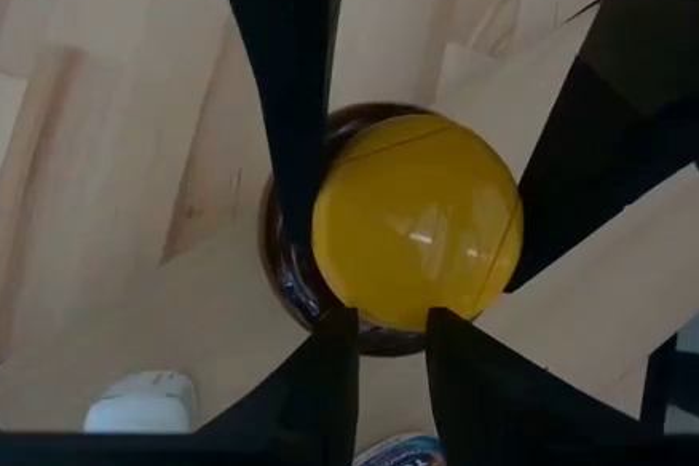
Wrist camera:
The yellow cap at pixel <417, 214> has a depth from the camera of 10.5 centimeters.
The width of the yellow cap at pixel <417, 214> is 4.4 centimeters.
